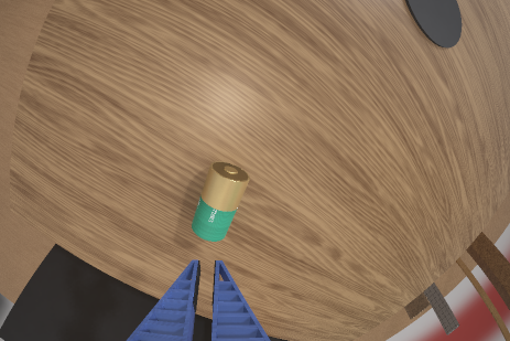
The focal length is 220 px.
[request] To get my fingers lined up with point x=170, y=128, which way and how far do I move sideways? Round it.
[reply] left 4 cm
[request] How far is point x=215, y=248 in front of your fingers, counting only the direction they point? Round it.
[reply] 9 cm
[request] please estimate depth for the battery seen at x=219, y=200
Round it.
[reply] 17 cm
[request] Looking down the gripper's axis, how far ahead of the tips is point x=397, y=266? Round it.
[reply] 9 cm
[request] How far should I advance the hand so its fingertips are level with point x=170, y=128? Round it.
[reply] 9 cm
